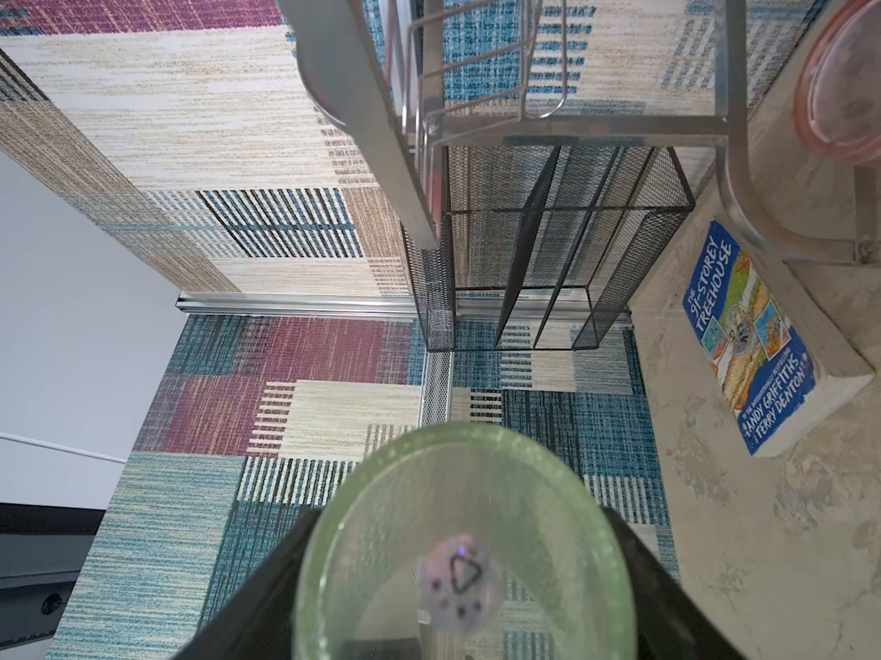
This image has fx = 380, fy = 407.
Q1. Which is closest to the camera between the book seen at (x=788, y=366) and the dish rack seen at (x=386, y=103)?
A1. dish rack

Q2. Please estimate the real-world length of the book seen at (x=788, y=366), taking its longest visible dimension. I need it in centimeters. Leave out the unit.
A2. 19.5

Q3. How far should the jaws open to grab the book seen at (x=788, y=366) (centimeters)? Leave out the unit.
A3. 12.0

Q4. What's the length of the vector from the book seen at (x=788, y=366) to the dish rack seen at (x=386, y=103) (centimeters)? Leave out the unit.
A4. 38.3

